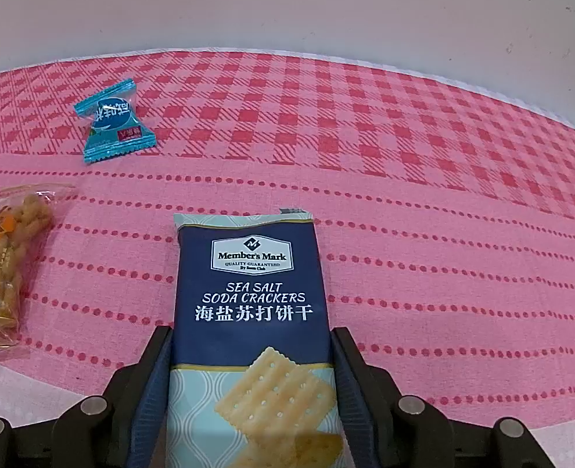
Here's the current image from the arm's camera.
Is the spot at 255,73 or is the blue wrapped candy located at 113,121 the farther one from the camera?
spot at 255,73
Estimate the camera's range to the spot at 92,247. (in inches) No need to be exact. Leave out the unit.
6
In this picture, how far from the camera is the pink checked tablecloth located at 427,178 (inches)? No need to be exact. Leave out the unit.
8
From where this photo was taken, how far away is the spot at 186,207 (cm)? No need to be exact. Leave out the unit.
17
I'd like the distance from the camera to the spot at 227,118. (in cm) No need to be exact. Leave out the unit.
22
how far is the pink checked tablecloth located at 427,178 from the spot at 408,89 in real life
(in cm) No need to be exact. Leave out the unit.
12
